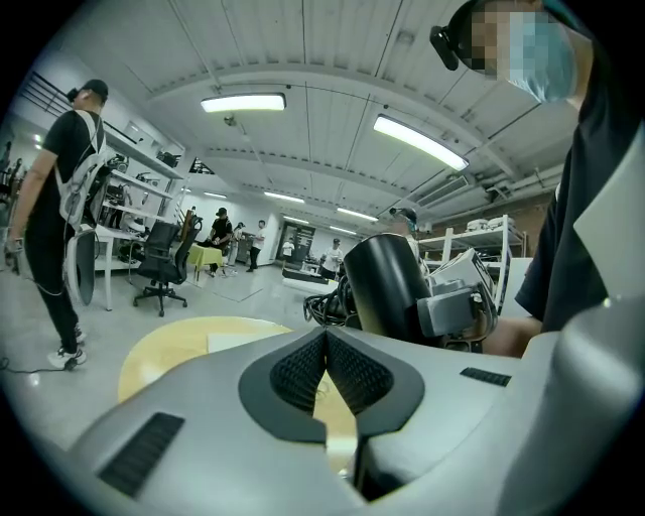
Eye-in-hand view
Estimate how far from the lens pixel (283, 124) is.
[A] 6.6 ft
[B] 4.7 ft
A

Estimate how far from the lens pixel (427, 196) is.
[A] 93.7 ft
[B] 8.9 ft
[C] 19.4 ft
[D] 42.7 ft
B

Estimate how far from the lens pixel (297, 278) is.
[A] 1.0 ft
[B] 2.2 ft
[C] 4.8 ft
C

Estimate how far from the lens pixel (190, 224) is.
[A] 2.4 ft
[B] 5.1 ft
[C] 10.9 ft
B

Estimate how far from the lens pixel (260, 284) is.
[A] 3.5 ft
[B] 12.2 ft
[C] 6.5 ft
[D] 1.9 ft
B

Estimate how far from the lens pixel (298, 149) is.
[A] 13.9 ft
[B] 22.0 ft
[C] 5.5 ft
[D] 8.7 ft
D

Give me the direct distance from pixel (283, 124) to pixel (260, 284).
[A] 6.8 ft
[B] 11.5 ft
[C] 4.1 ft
B

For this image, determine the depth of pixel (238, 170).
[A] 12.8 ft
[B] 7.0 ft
A

